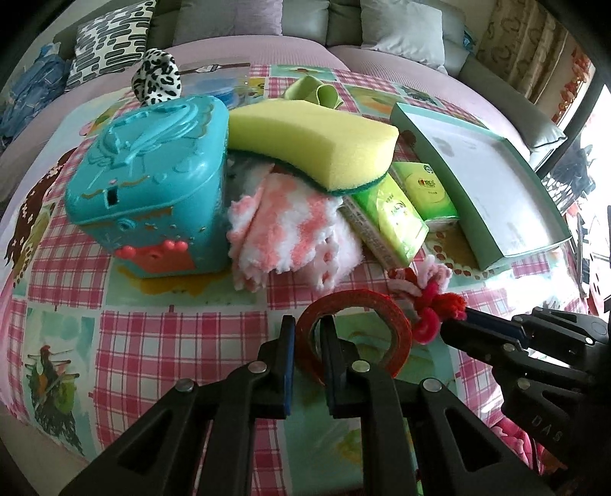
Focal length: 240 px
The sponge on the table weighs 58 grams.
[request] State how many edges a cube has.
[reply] A cube has 12 edges.
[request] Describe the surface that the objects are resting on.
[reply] They are on a table covered with a patterned, partly checked tablecloth.
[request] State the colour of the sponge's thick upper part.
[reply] Pale yellow
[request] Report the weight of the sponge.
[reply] The sponge weighs 58 grams.
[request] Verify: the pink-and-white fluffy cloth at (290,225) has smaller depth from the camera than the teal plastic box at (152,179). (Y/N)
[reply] N
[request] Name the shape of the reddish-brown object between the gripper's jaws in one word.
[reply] Ring
